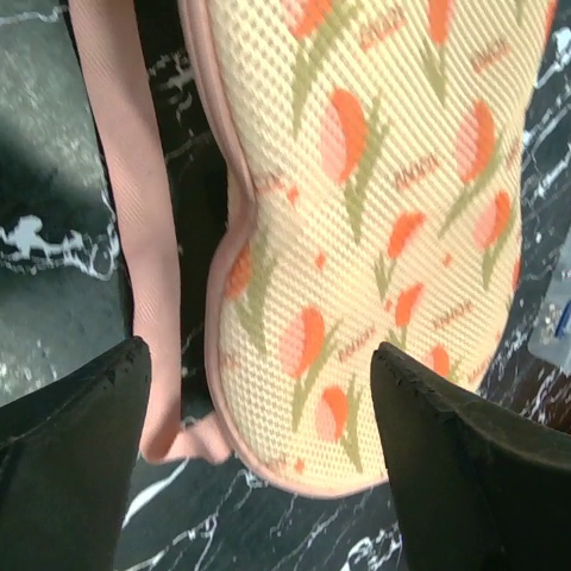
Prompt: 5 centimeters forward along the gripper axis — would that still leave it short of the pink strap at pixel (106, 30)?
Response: yes

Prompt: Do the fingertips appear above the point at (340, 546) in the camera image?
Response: yes

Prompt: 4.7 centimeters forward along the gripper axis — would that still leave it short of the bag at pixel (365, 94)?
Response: yes

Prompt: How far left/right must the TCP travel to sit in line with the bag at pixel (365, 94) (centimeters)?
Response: 3.4 centimeters right

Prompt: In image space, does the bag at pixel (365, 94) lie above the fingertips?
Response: yes

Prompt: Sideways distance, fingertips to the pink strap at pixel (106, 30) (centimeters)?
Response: 4.5 centimeters left

